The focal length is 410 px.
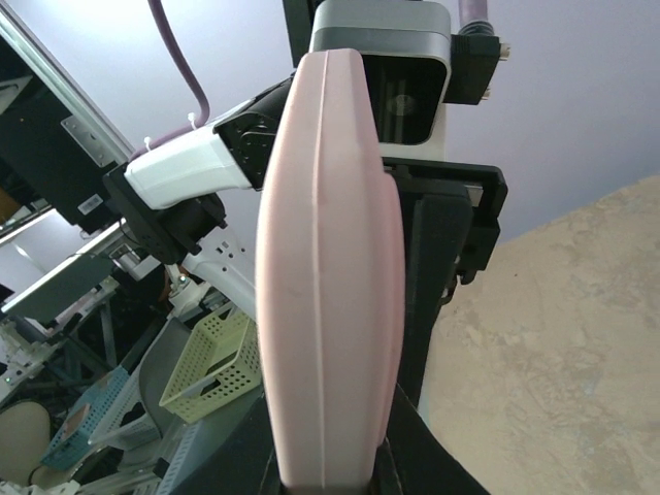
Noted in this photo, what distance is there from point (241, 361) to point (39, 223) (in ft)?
11.359

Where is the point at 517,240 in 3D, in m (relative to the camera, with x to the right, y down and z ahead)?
(0.317, -0.008, 0.682)

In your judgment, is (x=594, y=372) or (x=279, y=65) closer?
(x=594, y=372)

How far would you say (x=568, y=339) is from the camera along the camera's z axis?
1.563 ft

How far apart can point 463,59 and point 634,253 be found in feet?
1.741

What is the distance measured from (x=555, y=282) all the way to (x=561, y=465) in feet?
0.850

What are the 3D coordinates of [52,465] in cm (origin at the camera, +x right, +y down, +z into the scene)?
(-85.3, 67.6, 122.6)

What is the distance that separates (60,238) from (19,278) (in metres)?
0.519

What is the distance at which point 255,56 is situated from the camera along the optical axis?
652 millimetres

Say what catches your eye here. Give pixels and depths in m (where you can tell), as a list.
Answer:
- yellow-green basket [211,366]
- pink case [330,289]: 0.050 m

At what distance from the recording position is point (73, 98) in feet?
2.341

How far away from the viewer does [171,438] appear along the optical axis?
0.847m

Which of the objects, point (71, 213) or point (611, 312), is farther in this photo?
point (71, 213)

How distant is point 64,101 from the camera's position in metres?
0.718

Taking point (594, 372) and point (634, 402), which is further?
point (594, 372)

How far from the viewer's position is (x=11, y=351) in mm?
2675

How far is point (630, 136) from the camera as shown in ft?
2.069

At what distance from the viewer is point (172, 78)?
68.9 centimetres
